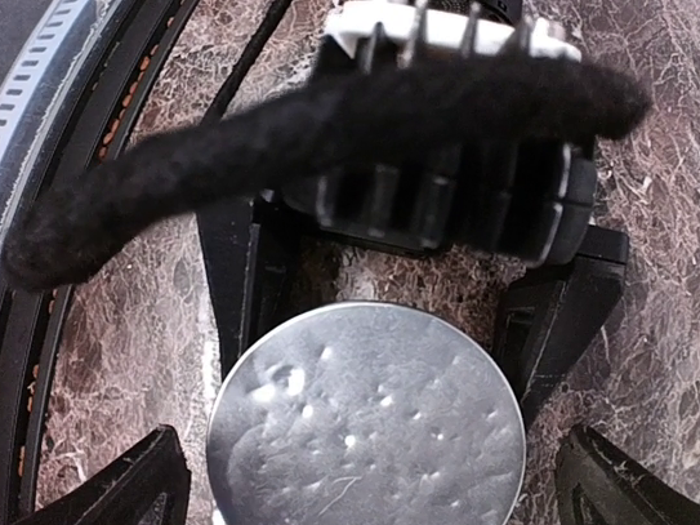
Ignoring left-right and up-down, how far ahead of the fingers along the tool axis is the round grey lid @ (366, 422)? About 9 mm.
